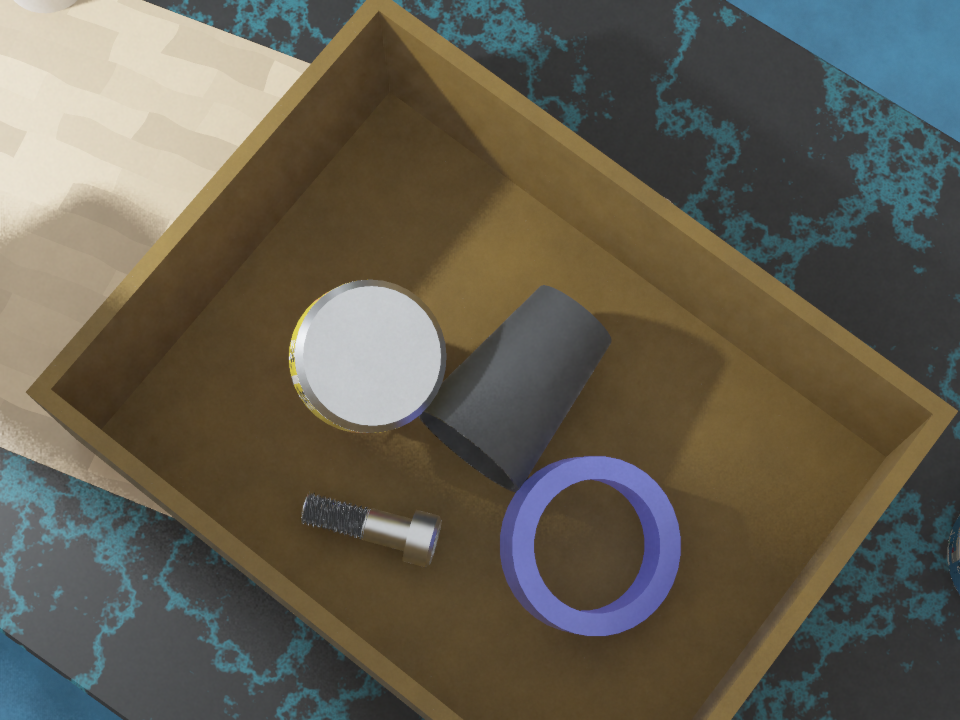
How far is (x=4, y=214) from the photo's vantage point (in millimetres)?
1116

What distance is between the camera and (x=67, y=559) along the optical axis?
3.493 ft

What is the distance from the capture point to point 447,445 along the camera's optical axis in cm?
106.8

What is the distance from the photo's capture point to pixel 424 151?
1.122 m

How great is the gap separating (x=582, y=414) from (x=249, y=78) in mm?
302

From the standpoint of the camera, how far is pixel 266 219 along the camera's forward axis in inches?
42.81

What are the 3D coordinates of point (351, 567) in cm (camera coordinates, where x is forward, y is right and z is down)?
(105.7, -7.6, 12.2)

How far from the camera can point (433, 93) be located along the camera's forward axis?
107.6 centimetres

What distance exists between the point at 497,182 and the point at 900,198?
0.251 m

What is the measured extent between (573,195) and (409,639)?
0.278 m

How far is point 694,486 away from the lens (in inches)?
42.04

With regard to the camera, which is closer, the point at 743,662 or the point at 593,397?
the point at 743,662

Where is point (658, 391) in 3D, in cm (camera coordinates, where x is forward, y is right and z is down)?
(108.2, 10.8, 1.9)

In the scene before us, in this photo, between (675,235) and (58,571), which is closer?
(675,235)

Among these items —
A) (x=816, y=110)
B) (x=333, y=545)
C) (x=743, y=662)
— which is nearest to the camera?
(x=743, y=662)

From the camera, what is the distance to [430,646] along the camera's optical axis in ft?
3.429

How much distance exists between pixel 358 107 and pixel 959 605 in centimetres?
46.7
